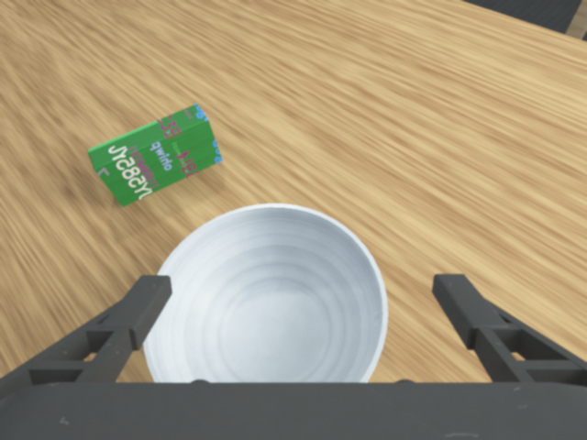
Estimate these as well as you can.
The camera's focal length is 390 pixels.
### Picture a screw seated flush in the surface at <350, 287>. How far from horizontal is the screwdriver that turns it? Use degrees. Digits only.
40

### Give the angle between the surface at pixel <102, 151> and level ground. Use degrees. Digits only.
0

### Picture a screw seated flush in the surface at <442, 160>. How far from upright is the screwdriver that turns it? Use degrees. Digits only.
0

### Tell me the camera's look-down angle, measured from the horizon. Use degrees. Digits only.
55

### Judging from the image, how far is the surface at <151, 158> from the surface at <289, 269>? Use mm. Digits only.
111

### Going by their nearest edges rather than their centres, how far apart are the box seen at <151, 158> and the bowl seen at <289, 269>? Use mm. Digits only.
75

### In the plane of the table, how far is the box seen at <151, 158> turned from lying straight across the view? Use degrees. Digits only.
30

